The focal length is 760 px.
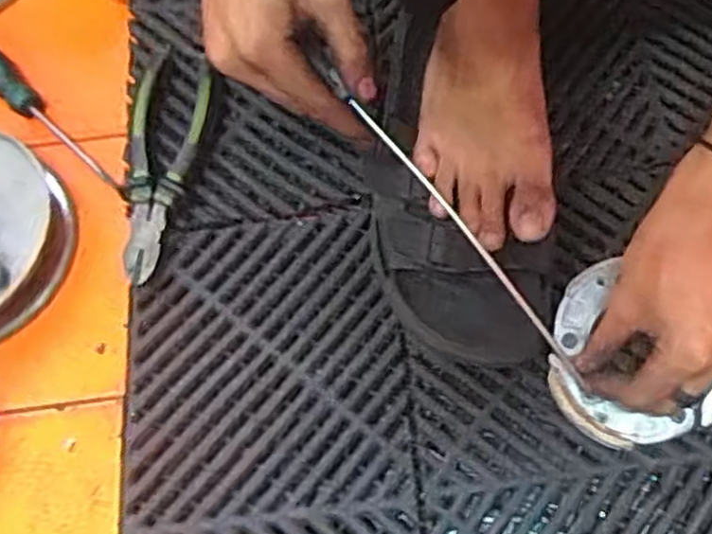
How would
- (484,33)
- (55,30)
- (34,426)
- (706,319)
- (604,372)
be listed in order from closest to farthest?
(706,319) < (604,372) < (484,33) < (34,426) < (55,30)

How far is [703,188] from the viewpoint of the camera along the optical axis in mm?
360

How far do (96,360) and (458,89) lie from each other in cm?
30.1

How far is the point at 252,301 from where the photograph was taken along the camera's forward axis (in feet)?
1.78

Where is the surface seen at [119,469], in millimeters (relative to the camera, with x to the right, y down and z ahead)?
(-144, 128, 518)

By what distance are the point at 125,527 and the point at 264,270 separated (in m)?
0.18

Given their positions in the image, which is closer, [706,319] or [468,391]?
[706,319]

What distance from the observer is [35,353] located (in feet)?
1.83

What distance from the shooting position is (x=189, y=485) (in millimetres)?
505

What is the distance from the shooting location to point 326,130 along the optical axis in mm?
583

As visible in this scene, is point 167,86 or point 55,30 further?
point 55,30

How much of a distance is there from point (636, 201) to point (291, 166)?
25.4 centimetres

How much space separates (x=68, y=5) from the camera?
2.202ft

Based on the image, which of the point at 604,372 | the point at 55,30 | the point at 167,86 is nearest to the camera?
the point at 604,372

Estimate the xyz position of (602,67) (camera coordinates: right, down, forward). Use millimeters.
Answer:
(188, -152, 550)

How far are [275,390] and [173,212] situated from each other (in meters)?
0.14

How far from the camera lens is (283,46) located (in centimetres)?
41.8

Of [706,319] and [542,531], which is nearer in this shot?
[706,319]

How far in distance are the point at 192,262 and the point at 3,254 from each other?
112mm

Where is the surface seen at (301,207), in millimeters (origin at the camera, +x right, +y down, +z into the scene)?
(-35, -43, 565)

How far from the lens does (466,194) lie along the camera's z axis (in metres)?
0.51

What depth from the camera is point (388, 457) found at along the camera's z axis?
1.594 ft

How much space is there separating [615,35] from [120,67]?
0.43m
